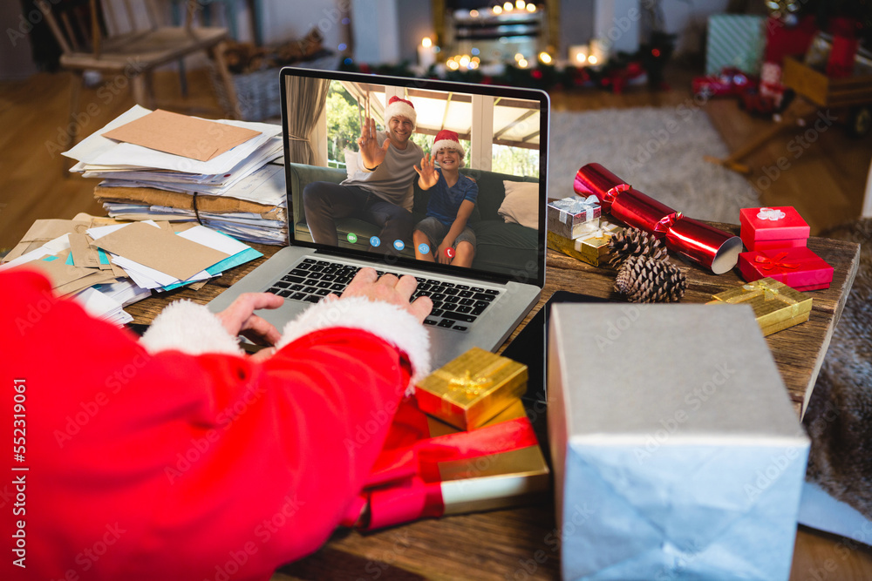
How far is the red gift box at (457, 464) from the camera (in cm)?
63.9
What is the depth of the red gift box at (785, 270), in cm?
94.6
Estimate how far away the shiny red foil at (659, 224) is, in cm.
105.7
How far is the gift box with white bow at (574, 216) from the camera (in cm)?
105.3
